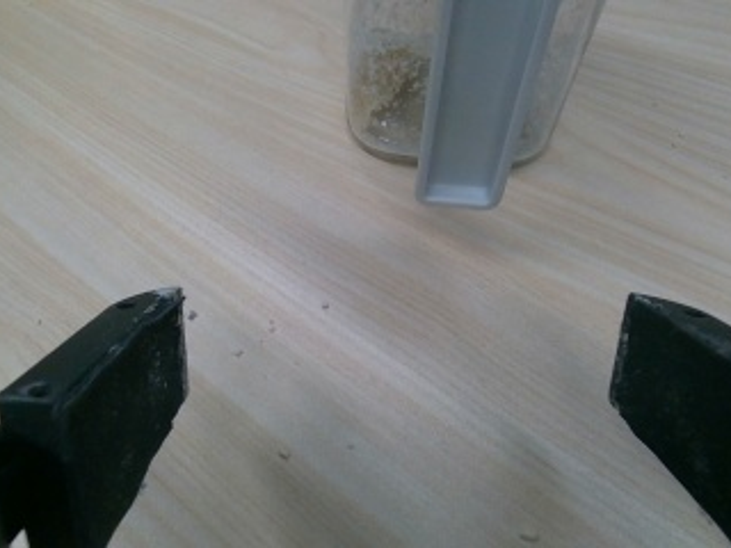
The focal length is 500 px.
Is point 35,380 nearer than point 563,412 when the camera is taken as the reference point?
Yes

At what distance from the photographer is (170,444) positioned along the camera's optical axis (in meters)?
0.12

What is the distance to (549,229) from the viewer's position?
159 mm

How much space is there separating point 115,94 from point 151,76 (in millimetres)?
17

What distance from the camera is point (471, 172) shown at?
0.417 ft

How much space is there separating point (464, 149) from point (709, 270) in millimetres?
88

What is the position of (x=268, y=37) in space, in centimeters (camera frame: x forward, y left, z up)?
(22.0, 4.4, 10.6)

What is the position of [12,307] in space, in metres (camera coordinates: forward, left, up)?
(0.138, 0.102, -0.010)

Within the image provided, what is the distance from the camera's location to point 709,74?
0.683 feet

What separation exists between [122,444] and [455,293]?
9.8 cm

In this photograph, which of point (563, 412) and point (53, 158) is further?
point (53, 158)

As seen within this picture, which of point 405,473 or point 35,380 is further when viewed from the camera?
point 405,473

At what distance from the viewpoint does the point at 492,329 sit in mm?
138

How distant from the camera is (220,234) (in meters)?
0.15

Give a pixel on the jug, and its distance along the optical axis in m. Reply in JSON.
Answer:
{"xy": [474, 106], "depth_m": 0.113}

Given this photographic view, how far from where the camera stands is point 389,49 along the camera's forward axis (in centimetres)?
14.1

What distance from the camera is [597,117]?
191 millimetres

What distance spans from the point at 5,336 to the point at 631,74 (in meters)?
0.24
